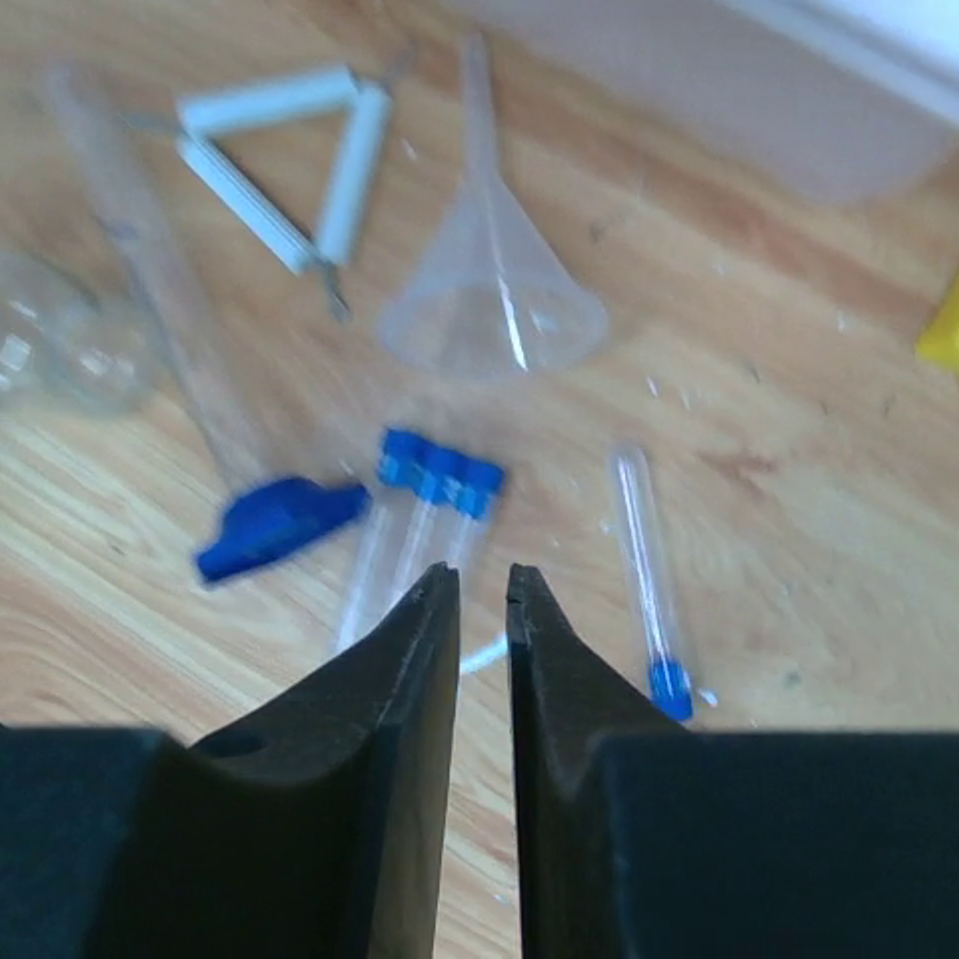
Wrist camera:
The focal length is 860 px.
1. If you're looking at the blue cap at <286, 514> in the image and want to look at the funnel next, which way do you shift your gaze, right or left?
right
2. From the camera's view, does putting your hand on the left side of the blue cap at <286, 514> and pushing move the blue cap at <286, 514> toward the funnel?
yes
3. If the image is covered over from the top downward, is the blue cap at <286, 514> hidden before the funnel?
no
